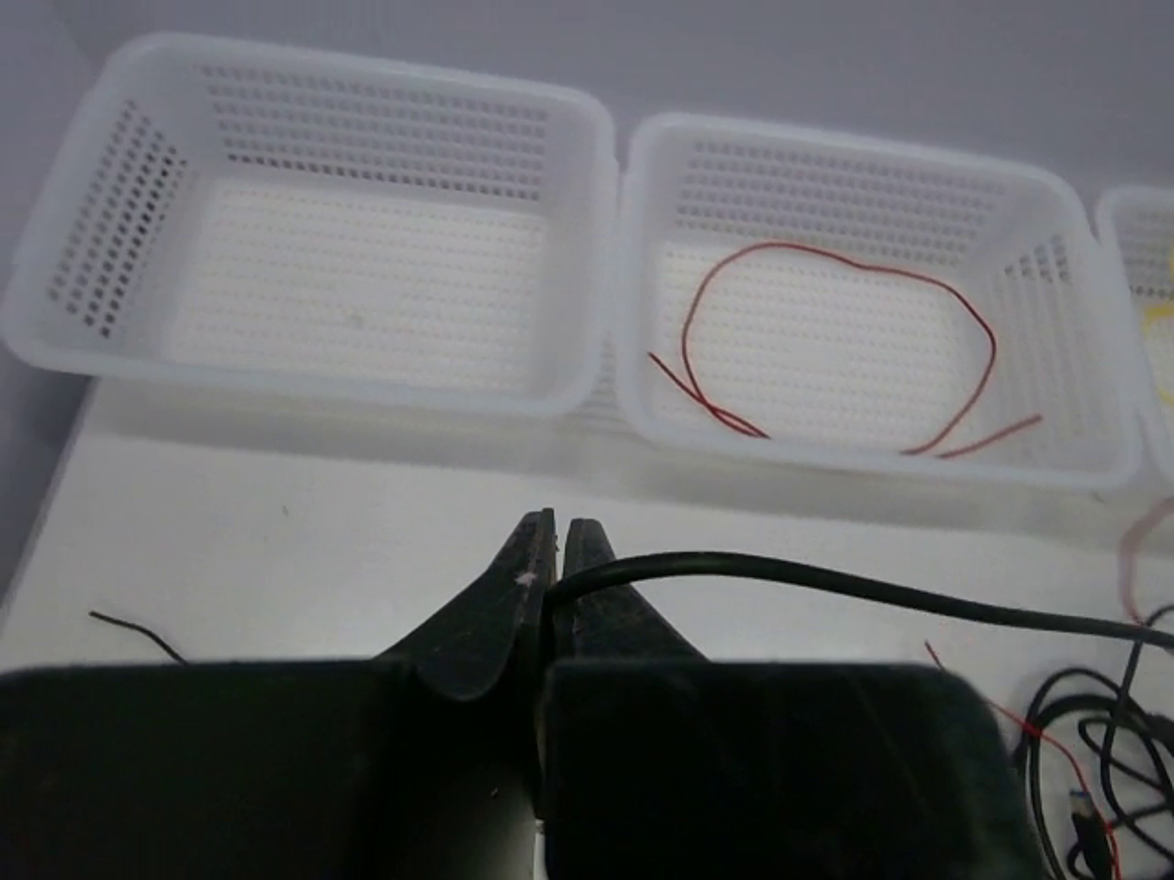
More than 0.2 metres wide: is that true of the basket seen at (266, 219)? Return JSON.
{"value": true}

